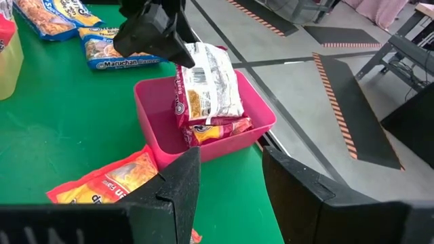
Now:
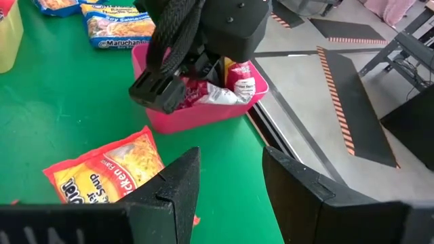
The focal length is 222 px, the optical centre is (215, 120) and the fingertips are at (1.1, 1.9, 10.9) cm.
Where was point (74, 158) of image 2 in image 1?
[76, 180]
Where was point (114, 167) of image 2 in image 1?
[115, 188]
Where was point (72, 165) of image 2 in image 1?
[74, 187]
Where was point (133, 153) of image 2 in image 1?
[134, 172]
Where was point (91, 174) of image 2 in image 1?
[93, 195]
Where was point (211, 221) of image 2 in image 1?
[213, 236]
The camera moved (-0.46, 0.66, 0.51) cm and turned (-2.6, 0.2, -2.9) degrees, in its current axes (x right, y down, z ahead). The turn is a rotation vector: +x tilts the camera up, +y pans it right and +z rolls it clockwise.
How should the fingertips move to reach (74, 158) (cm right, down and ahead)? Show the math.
Match in image 1: (76, 180)
Lens distortion: small
With the camera's turn undone = (76, 180) rotated by (2.6, -0.2, 2.9) degrees = (74, 162)
Shift in y = 162 − 158 = 4 px, too small to triangulate
Depth ≈ 26.2 cm
Right of the camera ≈ -16.9 cm
Down from the camera ≈ 4.7 cm
Offset = (right, down, depth) − fingertips = (-16.9, 4.7, 26.2) − (1.1, 1.9, 10.9) = (-18.0, 2.8, 15.3) cm
Would closing now pinch that exact spot? no
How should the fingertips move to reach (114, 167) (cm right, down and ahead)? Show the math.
Match in image 1: (115, 188)
Lens distortion: small
With the camera's turn undone = (115, 188) rotated by (2.6, -0.2, 2.9) degrees = (112, 172)
Shift in y = 172 − 167 = 5 px, too small to triangulate
Depth ≈ 23.5 cm
Right of the camera ≈ -10.8 cm
Down from the camera ≈ 5.1 cm
Offset = (right, down, depth) − fingertips = (-10.8, 5.1, 23.5) − (1.1, 1.9, 10.9) = (-11.9, 3.2, 12.6) cm
Would closing now pinch that exact spot? no
